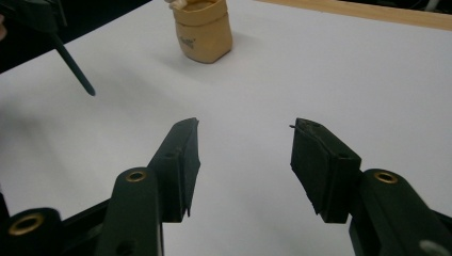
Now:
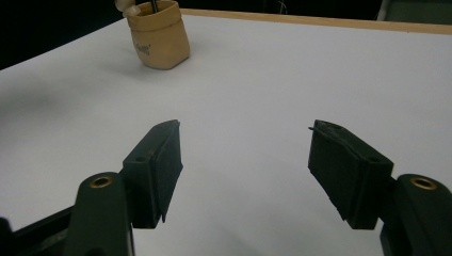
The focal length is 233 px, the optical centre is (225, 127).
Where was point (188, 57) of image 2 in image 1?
[230, 50]
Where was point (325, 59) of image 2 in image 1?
[376, 63]
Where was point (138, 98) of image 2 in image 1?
[182, 94]
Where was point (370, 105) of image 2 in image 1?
[423, 125]
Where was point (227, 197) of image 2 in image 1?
[273, 211]
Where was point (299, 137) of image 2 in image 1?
hidden
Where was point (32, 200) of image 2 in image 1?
[98, 191]
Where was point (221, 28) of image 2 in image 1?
[262, 15]
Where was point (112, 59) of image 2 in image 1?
[153, 46]
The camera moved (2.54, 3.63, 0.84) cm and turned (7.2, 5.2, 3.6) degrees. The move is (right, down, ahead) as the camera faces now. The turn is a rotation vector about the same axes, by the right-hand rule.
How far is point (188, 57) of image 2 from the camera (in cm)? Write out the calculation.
Same point in image 1: (230, 50)
Lens distortion: small
Corrected for the turn = (230, 50) rotated by (-7.2, -5.2, -3.6) degrees = (205, 82)
Shift in y = 82 - 57 = 25 px
Pixels from centre = 82 - 127 = -45 px
Depth = (focal length * move down - pixels from centre * move ahead) / shift = (233 * 3.63 - (-45) * 0.84) / 25 = (845.79 - (-37.8)) / 25 = 883.59 / 25 = 35.3 cm
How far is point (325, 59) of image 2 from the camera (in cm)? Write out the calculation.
Same point in image 1: (376, 63)
Lens distortion: small
Corrected for the turn = (376, 63) rotated by (-7.2, -5.2, -3.6) degrees = (341, 88)
Shift in y = 88 - 59 = 29 px
Pixels from centre = 88 - 127 = -39 px
Depth = (focal length * move down - pixels from centre * move ahead) / shift = (233 * 3.63 - (-39) * 0.84) / 29 = (845.79 - (-32.76)) / 29 = 878.55 / 29 = 30.3 cm
